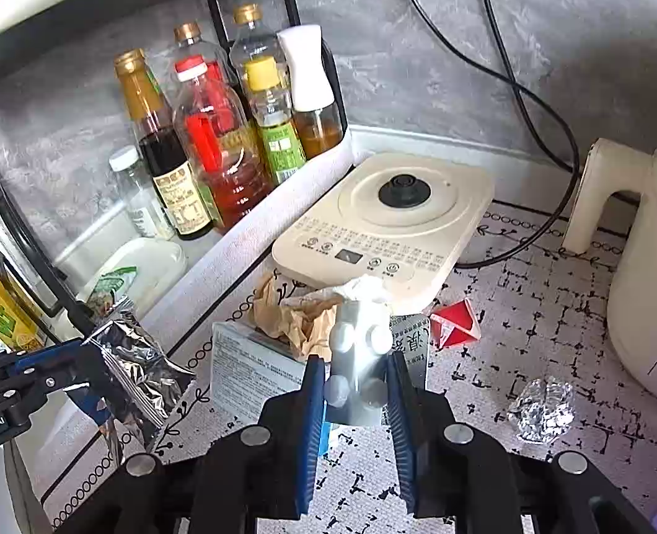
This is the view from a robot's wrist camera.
more remote of the spot at pixel 325,255 and the spot at pixel 333,496 = the spot at pixel 325,255
the spot at pixel 460,482 vs the spot at pixel 129,358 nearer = the spot at pixel 460,482
range to the spot at pixel 286,379 = 230 millimetres
camera depth of the spot at pixel 527,396 = 202 millimetres
the spot at pixel 644,225 z-depth = 190 millimetres
